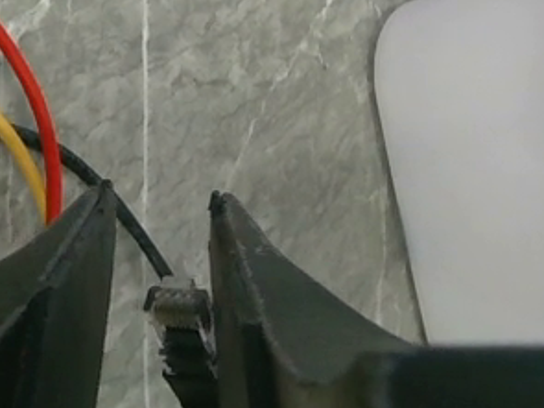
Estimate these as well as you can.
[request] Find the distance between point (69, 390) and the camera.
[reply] 99 mm
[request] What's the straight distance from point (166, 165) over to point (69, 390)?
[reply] 261 mm
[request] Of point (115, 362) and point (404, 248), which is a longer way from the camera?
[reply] Point (404, 248)
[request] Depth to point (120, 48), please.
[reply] 331 mm
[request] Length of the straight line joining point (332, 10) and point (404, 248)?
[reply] 183 mm
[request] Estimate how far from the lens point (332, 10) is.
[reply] 480 mm
